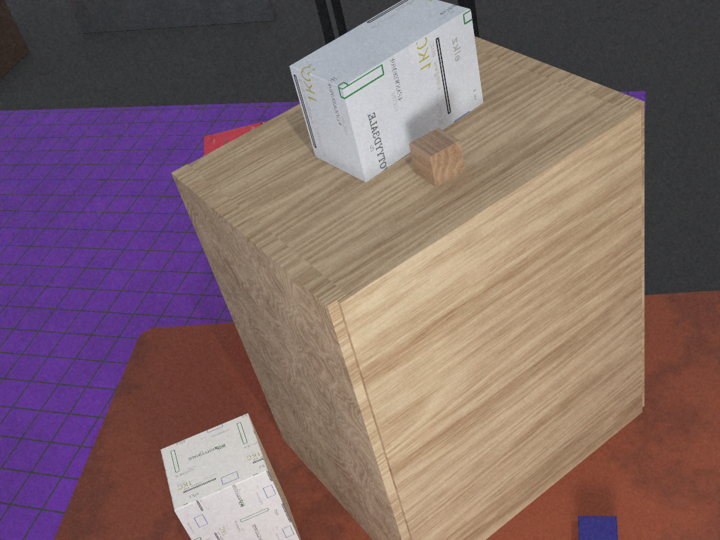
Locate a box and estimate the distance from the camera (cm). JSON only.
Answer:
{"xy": [389, 84], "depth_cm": 59.2}

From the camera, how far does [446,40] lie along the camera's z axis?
24.01 inches

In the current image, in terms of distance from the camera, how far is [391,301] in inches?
21.80

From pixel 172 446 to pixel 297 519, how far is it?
151mm

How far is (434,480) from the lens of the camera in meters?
0.672

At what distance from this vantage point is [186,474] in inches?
27.99

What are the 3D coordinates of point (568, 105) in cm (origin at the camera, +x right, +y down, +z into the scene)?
(15.0, -11.8, 63.6)

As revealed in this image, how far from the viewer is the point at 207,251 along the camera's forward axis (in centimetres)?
72.1

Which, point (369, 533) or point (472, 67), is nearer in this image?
point (472, 67)

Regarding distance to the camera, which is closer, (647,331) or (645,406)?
(645,406)

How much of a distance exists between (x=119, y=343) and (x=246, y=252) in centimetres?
49.7

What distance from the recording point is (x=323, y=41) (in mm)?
3065

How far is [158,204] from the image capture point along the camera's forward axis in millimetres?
1269

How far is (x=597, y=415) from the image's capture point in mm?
777

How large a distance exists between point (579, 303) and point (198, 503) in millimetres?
333

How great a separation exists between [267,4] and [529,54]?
41.46 inches

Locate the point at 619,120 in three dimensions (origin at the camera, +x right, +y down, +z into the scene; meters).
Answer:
(0.179, -0.103, 0.609)

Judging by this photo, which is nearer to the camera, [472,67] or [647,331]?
[472,67]
